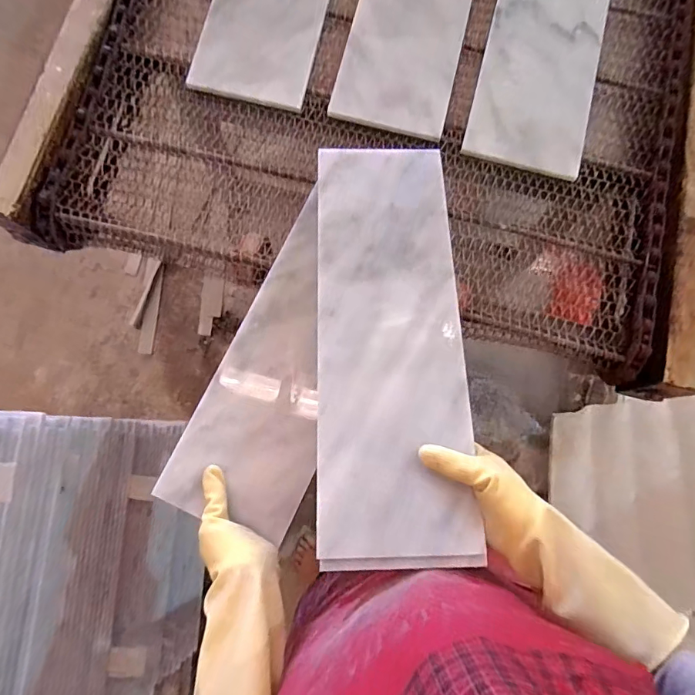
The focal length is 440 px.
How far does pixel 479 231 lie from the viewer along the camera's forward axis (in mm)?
581

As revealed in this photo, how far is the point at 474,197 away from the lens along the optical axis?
59.3 centimetres

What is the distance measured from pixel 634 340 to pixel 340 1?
2.115ft

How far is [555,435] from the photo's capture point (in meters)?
1.13

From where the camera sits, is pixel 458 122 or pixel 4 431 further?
pixel 458 122

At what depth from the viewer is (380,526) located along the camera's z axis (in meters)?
0.40

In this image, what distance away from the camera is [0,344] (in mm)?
1357

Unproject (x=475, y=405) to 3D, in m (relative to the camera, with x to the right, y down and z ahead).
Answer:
(0.405, 0.183, 1.381)

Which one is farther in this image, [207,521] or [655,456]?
[655,456]

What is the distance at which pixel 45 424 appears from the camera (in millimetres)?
562

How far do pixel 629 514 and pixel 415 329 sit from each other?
3.492 ft

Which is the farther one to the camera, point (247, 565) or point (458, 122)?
point (458, 122)

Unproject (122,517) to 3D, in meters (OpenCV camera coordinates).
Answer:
(-0.370, 0.280, 0.721)

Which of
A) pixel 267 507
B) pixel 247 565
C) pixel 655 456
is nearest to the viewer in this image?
pixel 247 565

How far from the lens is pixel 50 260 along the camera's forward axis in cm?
138.0

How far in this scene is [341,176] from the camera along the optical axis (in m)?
0.55

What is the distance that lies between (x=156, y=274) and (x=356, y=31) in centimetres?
99.1

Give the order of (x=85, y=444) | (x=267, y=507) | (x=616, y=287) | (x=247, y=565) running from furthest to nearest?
(x=85, y=444), (x=616, y=287), (x=267, y=507), (x=247, y=565)

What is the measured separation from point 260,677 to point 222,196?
1.747ft

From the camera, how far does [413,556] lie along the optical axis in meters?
0.40

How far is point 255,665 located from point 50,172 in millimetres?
627

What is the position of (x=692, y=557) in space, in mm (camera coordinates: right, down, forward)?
(1027, 626, 1304)

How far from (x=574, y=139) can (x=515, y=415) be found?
939 mm
